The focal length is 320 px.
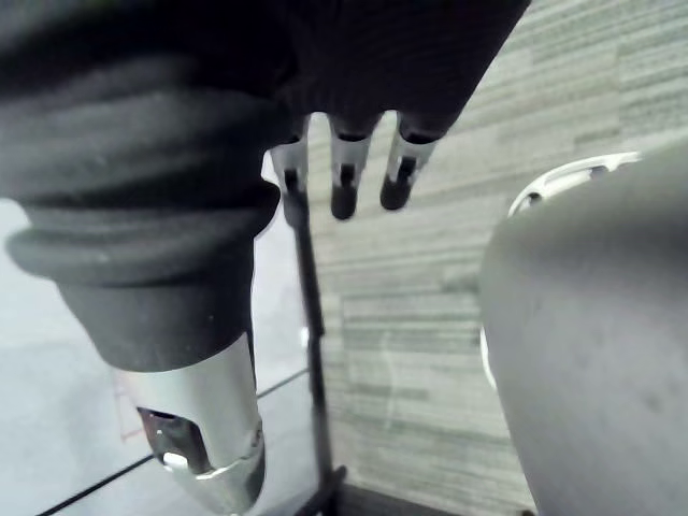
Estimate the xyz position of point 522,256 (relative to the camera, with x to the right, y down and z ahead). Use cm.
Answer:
(5.9, -0.5, 10.2)

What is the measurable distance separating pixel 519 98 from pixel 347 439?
2.335 ft

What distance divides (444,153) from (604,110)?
21.5 cm

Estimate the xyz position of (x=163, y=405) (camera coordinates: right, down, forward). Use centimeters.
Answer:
(-3.7, 2.9, 6.9)

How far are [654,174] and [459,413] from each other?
2.073ft

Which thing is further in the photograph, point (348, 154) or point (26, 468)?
point (26, 468)

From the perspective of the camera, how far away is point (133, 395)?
70 millimetres

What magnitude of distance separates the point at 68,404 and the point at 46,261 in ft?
1.342

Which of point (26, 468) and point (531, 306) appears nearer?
point (531, 306)

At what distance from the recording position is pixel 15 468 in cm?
30.4

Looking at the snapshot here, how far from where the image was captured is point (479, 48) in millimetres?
70

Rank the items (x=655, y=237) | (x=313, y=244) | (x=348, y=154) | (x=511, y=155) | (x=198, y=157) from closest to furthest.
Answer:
(x=198, y=157) → (x=655, y=237) → (x=348, y=154) → (x=511, y=155) → (x=313, y=244)

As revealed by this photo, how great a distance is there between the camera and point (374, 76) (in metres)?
0.071

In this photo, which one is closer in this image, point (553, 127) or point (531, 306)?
point (531, 306)

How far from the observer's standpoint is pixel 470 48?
2.72 inches

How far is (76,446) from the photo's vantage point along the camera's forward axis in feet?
1.131

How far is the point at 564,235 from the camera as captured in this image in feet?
0.292

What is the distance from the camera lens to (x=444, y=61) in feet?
0.233

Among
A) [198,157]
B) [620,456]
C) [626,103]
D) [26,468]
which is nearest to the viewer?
[198,157]

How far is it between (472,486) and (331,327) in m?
0.408

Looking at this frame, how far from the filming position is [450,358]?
61.0 centimetres

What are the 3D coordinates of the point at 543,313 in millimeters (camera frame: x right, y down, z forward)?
(55, 11, 86)

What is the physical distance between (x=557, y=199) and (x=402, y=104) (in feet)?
0.230
